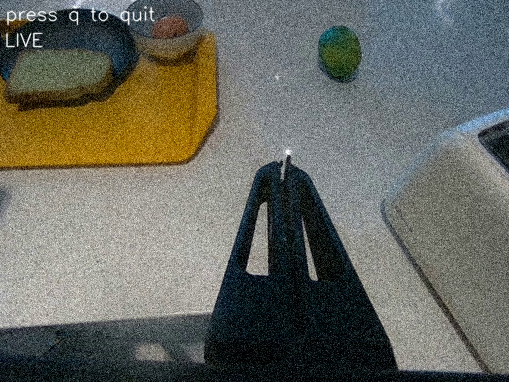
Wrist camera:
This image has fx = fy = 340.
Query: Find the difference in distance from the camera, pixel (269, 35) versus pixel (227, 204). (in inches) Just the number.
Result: 6.8
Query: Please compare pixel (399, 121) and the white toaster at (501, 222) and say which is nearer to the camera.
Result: white toaster at (501, 222)
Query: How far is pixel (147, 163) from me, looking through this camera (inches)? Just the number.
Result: 17.3
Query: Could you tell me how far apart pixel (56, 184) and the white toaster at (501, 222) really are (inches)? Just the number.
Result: 18.5
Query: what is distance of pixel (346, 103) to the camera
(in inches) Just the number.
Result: 21.0
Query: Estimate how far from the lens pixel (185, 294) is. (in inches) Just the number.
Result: 14.5
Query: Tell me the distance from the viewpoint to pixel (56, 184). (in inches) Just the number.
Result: 16.6
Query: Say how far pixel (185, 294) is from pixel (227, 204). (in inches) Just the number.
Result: 4.7
